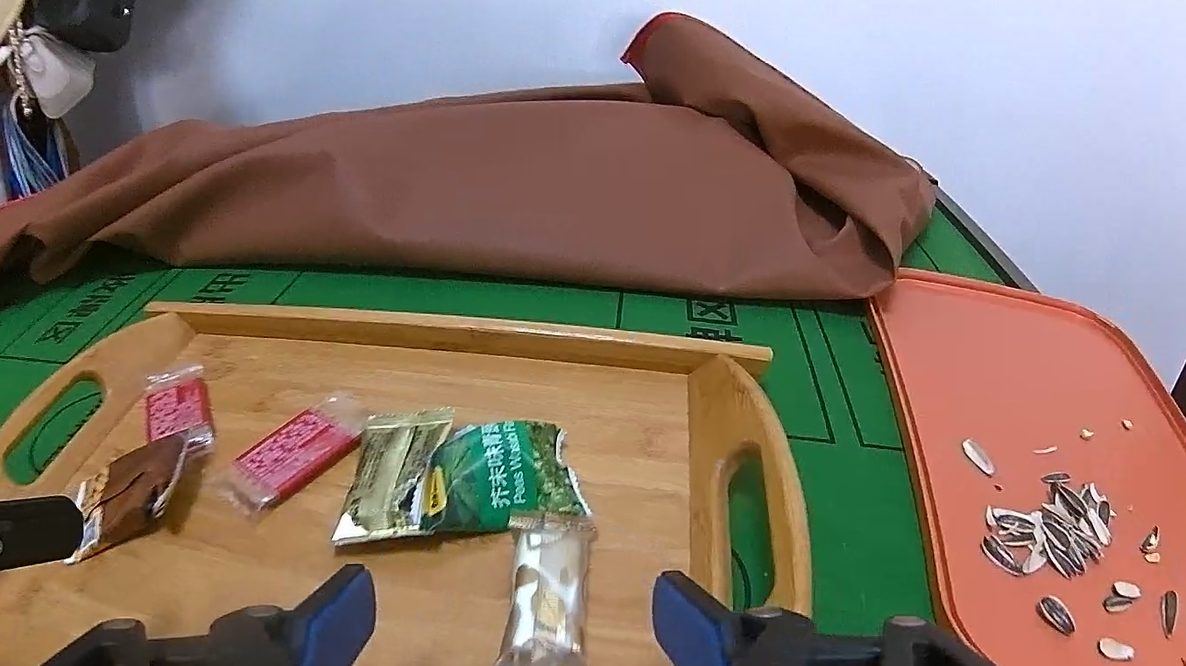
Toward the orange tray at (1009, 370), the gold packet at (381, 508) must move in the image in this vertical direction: up.
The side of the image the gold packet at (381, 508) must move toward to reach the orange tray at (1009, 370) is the right.
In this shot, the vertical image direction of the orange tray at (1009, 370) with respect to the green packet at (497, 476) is up.
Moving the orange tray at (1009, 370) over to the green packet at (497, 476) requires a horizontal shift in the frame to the left.
